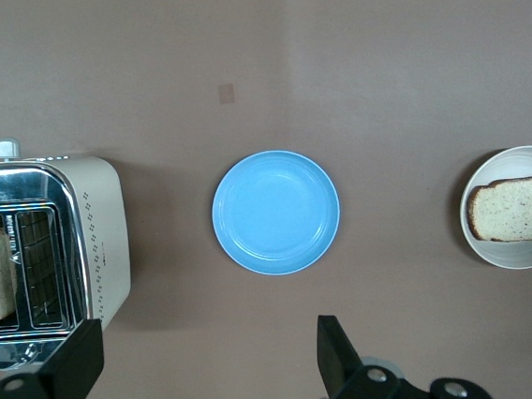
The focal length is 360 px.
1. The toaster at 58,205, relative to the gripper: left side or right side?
I'm going with left.
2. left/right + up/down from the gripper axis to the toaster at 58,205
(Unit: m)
It's 0.188 metres to the left and 0.022 metres up.
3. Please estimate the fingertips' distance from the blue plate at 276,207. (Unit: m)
I estimate 0.427 metres.
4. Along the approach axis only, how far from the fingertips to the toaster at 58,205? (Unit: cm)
24.2 centimetres ahead.
